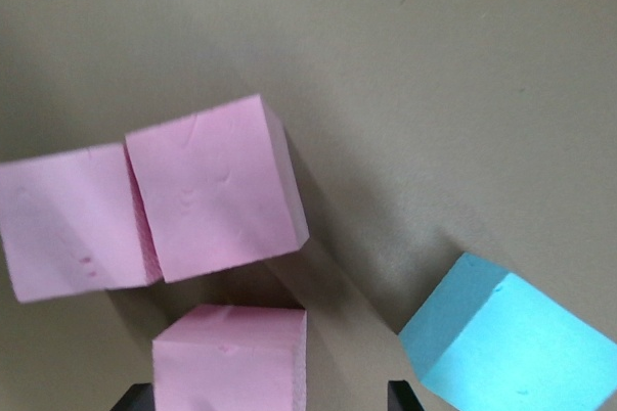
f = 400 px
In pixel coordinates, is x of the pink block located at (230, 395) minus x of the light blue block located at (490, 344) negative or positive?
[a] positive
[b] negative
[b] negative

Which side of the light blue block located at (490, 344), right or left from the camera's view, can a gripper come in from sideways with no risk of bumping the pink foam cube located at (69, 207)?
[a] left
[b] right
[b] right

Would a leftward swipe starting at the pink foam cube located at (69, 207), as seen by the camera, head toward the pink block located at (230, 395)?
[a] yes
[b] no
[b] no

